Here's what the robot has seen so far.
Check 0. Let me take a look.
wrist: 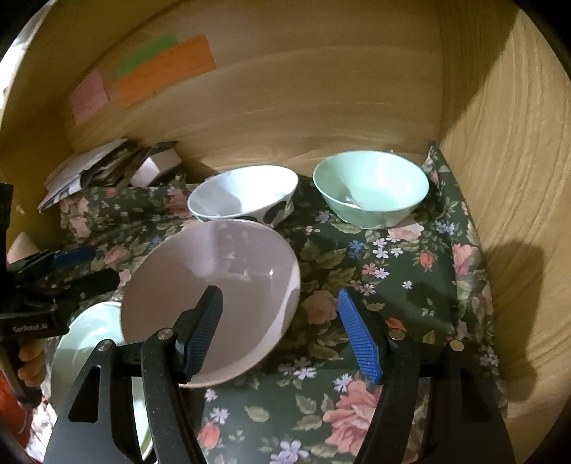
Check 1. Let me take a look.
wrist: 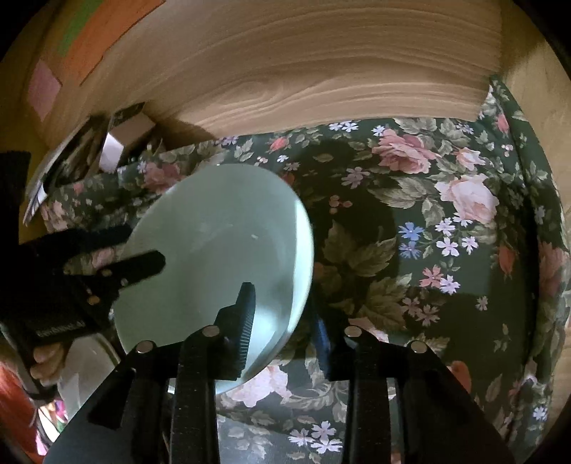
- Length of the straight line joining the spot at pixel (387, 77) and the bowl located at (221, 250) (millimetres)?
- 222 mm
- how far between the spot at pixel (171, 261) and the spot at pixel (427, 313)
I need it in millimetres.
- 180 mm
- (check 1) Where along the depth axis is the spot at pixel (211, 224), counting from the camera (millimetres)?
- 165 mm
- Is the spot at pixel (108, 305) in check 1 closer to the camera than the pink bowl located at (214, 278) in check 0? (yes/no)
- Yes
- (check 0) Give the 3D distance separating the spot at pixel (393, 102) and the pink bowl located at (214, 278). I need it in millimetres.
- 314 mm
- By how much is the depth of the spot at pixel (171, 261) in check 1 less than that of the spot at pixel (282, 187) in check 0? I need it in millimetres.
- 138 mm
